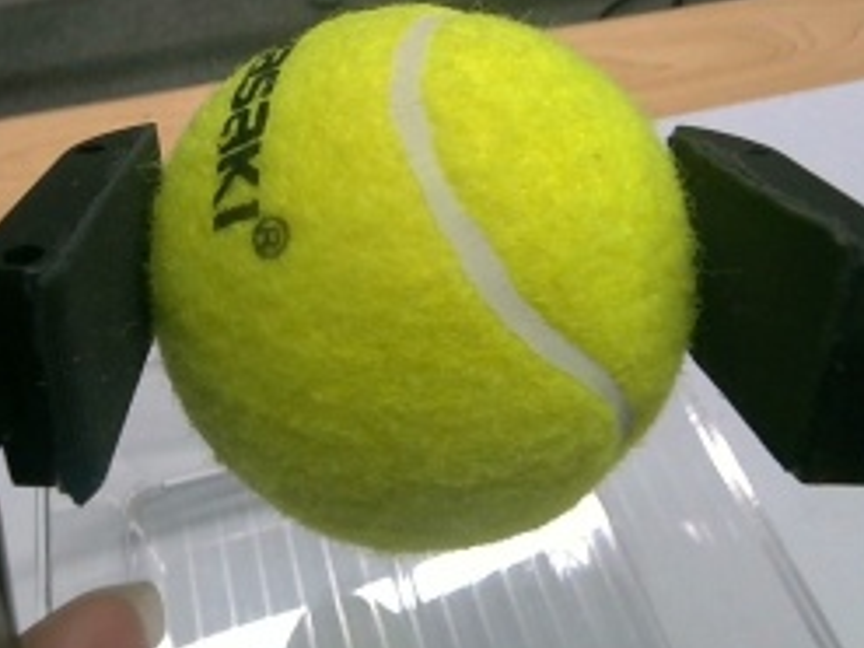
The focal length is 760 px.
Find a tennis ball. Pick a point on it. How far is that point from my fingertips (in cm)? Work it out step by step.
Where the fingertips would meet: at (397, 212), depth ≈ 10.8 cm
Tennis ball: at (421, 239), depth ≈ 6.3 cm
Ahead = object depth − fingertip depth = 6.3 − 10.8 = -4.5 cm
Right of the fingertips ≈ 0.0 cm
Down from the fingertips ≈ 0.4 cm
Total distance = √(ahead² + right² + down²) = √((-4.5)² + 0.0² + 0.4²) = 4.5 cm
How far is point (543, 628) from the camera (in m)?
0.223
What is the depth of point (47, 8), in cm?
153.5
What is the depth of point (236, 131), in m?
0.073
